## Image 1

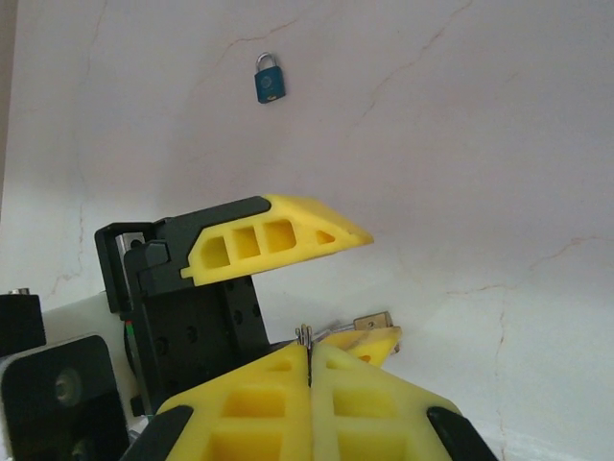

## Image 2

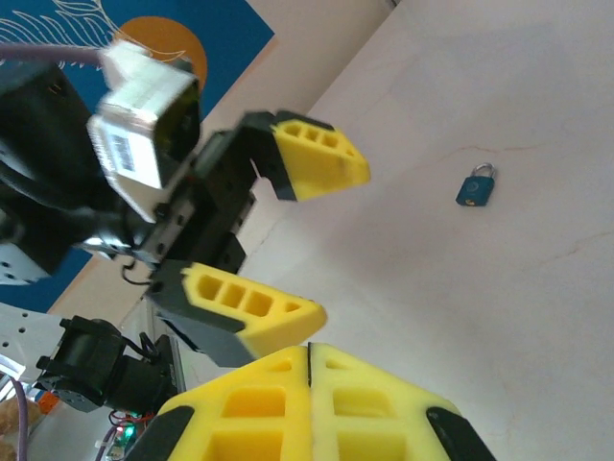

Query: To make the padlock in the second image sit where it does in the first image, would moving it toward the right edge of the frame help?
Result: No
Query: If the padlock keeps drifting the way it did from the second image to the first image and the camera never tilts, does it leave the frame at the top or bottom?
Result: Top
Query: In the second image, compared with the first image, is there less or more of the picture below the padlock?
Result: Less
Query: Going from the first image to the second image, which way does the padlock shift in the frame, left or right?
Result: Right
